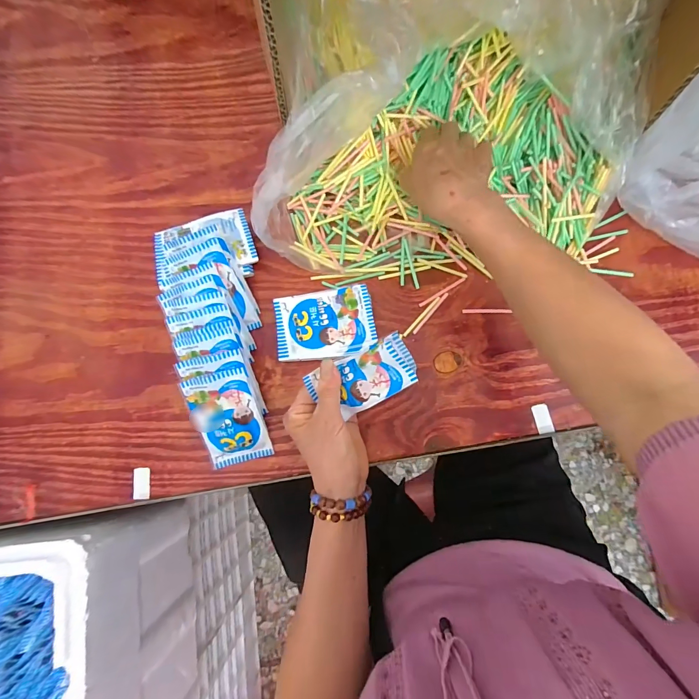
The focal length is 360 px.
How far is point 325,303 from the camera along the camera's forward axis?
401mm

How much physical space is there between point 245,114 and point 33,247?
30.6cm

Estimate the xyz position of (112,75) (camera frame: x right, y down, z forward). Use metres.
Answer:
(-0.312, -0.361, 0.472)

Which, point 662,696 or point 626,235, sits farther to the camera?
point 626,235

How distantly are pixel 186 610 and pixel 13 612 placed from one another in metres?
0.205

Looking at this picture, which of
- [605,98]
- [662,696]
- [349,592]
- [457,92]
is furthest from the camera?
[457,92]

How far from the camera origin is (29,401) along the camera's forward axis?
40.0cm

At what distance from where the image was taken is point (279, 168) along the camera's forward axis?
13.02 inches

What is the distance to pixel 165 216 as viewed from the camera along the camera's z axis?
0.437 m

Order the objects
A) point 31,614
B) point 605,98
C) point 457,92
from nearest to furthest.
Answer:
point 605,98, point 457,92, point 31,614

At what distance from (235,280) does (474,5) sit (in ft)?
1.134

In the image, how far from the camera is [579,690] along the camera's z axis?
190mm

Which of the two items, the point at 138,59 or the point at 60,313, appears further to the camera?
the point at 138,59

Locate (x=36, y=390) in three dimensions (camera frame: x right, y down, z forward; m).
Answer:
(-0.351, 0.046, 0.401)

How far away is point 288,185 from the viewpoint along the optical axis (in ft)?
1.144

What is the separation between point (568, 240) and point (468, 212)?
17.6cm

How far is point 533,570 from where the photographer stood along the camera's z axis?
13.75 inches

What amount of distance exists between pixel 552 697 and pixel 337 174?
18.29 inches

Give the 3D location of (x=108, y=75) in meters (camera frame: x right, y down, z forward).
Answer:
(-0.318, -0.362, 0.472)

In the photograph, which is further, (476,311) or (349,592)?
(476,311)

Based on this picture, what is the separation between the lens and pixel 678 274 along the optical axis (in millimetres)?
414

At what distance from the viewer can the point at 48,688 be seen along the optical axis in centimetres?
43.8

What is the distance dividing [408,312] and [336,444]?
0.586 feet
